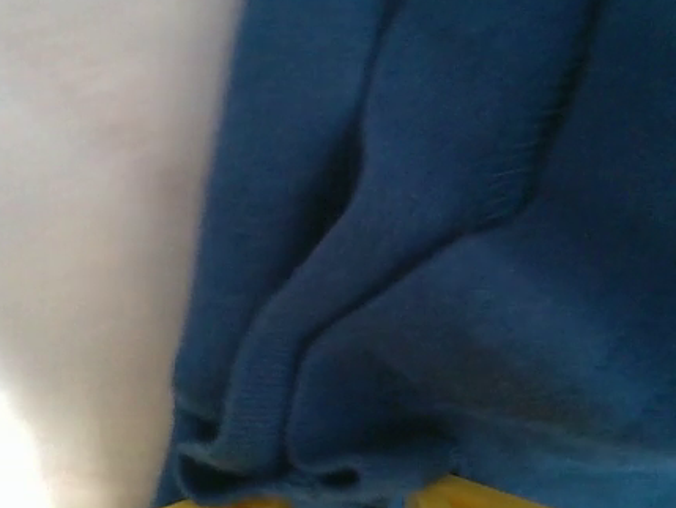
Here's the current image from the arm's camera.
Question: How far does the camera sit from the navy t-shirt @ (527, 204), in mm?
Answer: 73 mm.

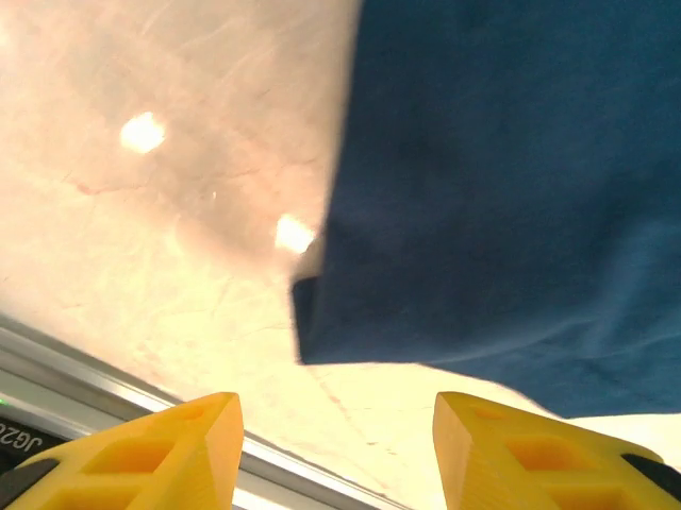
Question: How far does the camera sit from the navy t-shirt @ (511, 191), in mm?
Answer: 112 mm.

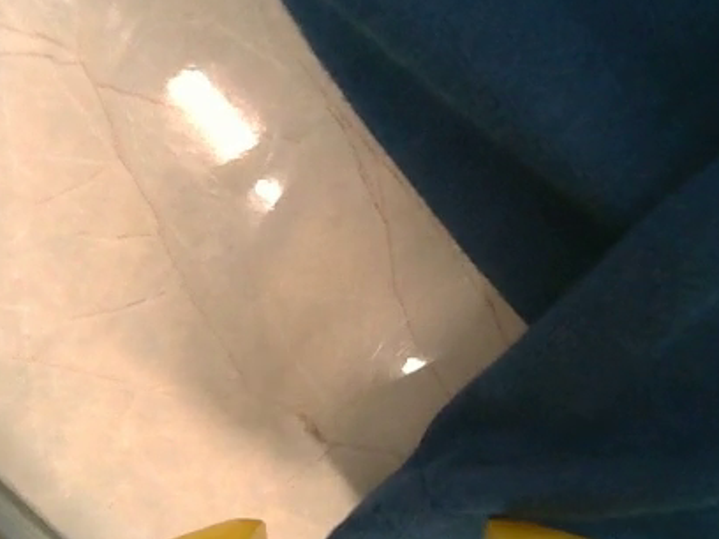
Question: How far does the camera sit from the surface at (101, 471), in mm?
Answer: 112 mm.

